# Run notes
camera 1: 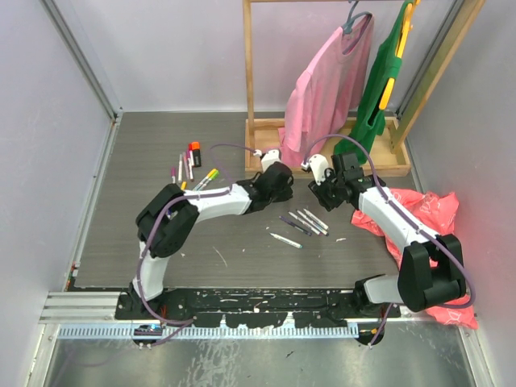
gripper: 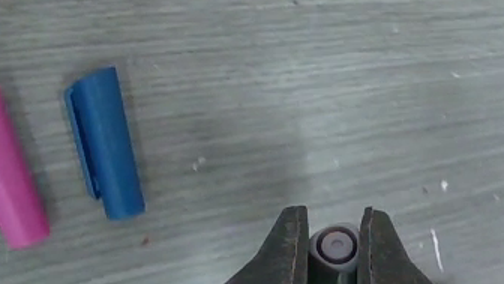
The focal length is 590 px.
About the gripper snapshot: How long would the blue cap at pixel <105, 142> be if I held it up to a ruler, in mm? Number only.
41
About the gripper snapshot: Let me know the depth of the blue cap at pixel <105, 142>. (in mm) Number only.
160
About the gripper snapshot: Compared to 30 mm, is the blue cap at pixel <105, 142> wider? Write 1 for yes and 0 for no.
0
